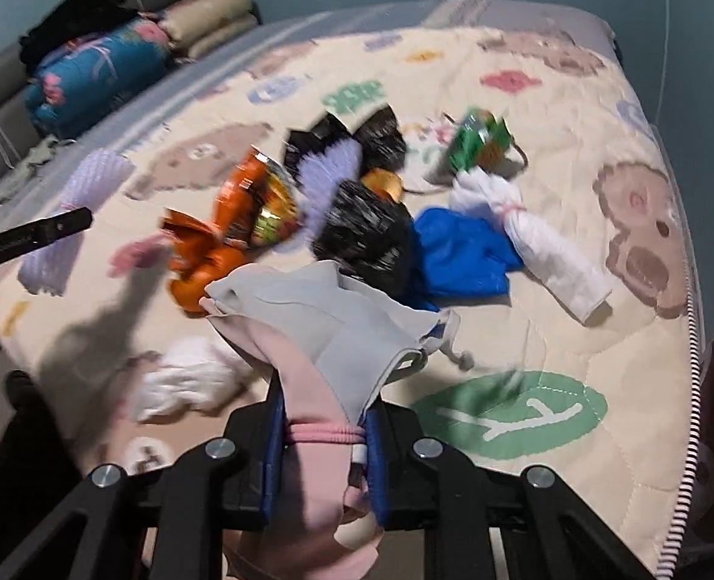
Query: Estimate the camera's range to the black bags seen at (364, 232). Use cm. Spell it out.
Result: Twenty centimetres.
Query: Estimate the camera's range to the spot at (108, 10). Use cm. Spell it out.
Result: One hundred one centimetres.
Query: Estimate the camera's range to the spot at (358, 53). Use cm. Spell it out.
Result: Sixty-two centimetres.
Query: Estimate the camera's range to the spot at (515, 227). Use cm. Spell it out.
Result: Twenty-two centimetres.
